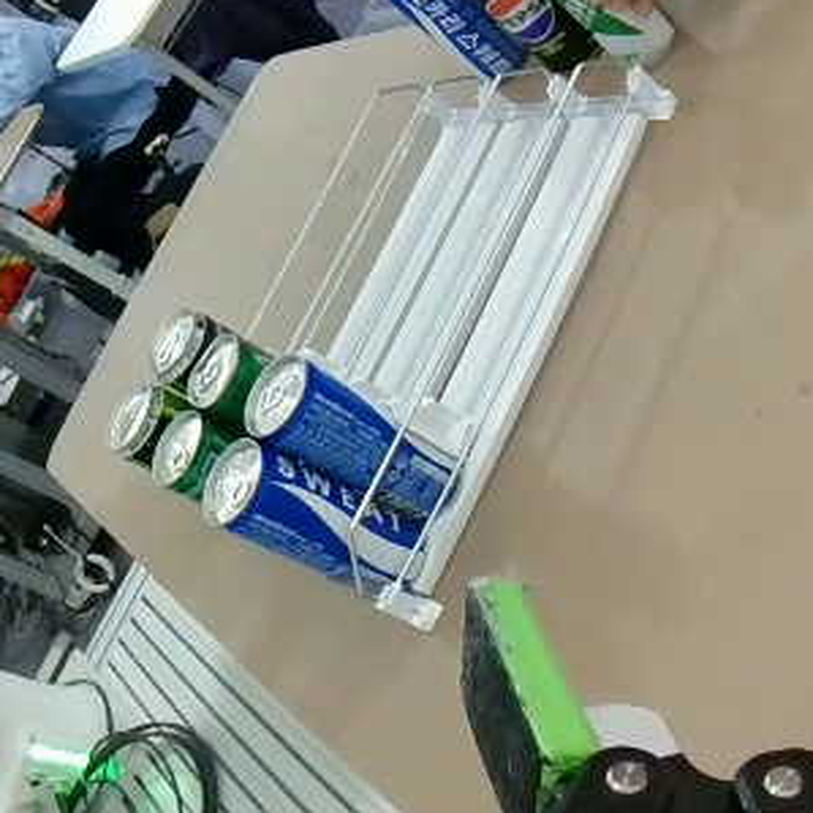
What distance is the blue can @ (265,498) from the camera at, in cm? 53.2 centimetres.
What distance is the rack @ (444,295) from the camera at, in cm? 70.3 centimetres.
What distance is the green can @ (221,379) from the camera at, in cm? 61.3 centimetres.
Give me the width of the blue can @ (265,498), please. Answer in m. 0.048 metres.
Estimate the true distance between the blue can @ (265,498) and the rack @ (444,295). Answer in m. 0.247 metres.
